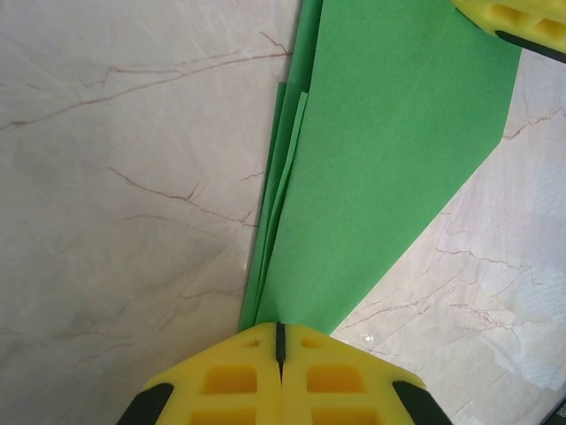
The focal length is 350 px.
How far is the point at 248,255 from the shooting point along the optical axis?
8.5cm

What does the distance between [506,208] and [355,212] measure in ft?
0.346

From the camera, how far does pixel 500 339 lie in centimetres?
19.7

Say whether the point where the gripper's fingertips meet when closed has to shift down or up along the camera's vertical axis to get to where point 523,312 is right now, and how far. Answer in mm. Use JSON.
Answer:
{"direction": "down", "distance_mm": 25}

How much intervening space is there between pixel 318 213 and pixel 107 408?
65 millimetres

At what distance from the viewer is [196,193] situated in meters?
0.074

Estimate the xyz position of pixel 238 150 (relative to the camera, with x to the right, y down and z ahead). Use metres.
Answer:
(-0.009, -0.014, 0.077)

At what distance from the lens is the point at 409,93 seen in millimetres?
102

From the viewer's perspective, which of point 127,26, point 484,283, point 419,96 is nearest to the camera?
point 127,26

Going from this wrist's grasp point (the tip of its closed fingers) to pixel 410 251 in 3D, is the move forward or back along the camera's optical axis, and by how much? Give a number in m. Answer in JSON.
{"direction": "forward", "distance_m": 0.032}

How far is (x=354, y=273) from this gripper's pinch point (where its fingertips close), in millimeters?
31

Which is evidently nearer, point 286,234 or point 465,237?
point 286,234

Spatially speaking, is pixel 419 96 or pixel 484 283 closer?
pixel 419 96

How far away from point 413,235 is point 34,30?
0.377 ft

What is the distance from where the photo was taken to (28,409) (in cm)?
6.4

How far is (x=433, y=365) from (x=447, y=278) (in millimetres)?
43

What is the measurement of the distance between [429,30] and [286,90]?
5.4cm

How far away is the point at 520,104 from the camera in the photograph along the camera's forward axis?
0.148 meters

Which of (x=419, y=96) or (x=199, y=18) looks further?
(x=419, y=96)

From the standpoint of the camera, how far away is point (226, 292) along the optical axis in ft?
0.274

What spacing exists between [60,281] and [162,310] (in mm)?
21

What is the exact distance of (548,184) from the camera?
186mm

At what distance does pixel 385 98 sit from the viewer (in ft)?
0.318

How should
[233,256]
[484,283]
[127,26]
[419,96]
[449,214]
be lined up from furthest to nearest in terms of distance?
[484,283], [449,214], [419,96], [233,256], [127,26]

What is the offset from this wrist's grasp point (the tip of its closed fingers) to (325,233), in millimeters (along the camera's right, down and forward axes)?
(12, -30, 2)

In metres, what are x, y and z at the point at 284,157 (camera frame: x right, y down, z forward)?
(0.002, -0.014, 0.083)

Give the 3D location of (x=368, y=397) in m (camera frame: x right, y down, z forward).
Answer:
(0.015, 0.031, 0.059)
